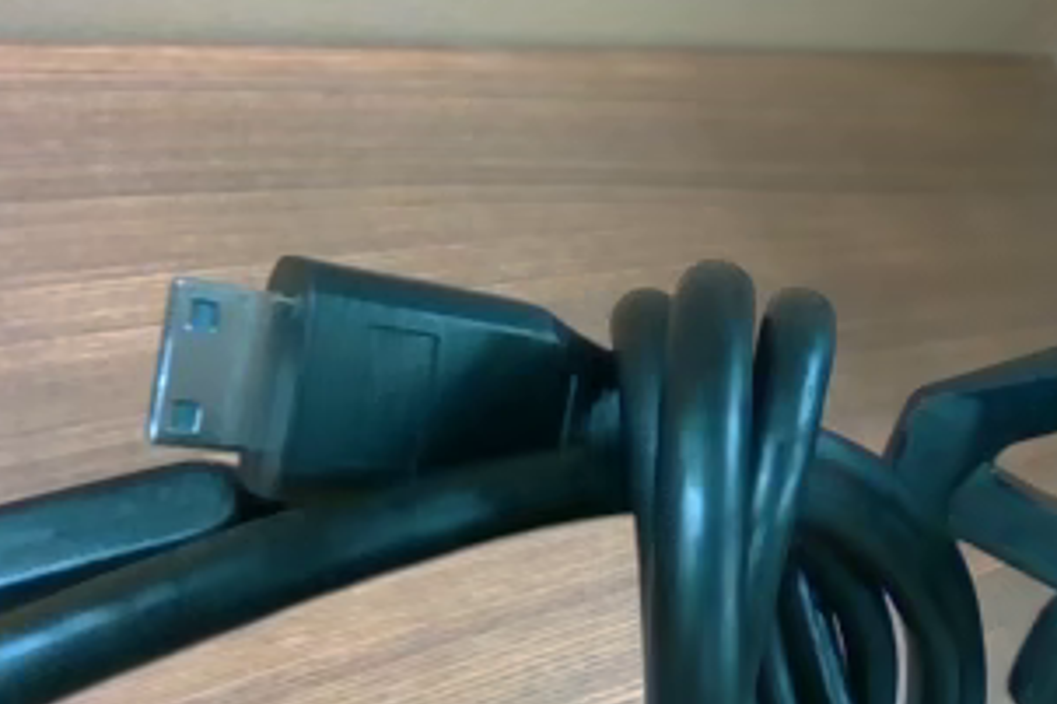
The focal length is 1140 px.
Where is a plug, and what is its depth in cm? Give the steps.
Location: (365, 376)
Opposite edges: (157, 354), (581, 431)
Size in the image = sqrt((581 - 157)^2 + (431 - 354)^2) = 431 px
Physical size: about 3.7 cm
Distance = focal length * physical size / size in the image = 1140 * 3.7 / 431 = 9.8 cm
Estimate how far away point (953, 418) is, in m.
0.14
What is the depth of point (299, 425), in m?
0.10
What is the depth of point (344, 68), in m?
0.59
